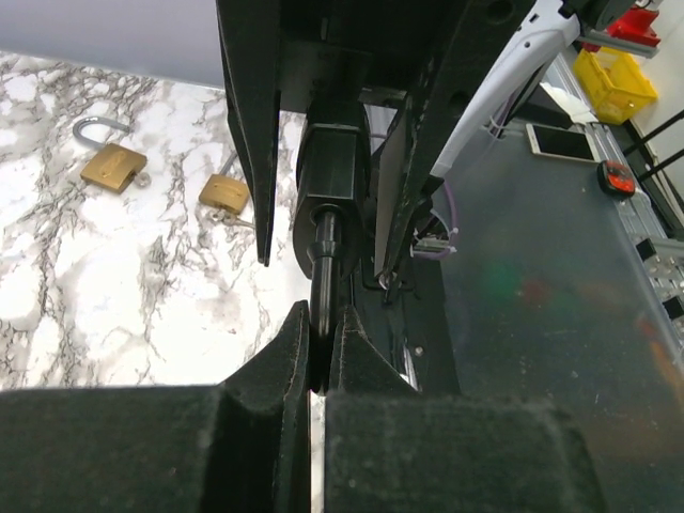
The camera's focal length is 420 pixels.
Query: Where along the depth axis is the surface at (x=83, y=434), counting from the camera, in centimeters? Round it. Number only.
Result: 3
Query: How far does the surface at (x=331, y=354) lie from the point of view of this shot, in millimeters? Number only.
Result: 98
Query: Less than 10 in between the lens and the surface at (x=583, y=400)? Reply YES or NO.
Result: NO.
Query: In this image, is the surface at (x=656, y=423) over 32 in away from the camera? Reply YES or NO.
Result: NO.
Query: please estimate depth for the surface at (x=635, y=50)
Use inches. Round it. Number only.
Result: 44
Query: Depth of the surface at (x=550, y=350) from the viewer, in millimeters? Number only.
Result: 562
